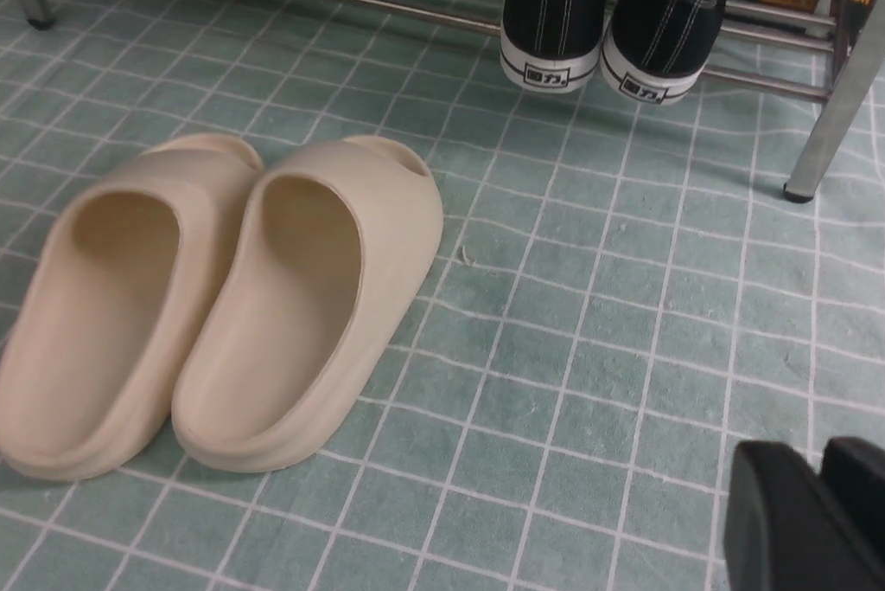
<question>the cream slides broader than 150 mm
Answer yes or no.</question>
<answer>yes</answer>
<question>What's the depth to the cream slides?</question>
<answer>Roughly 458 mm from the viewpoint.</answer>
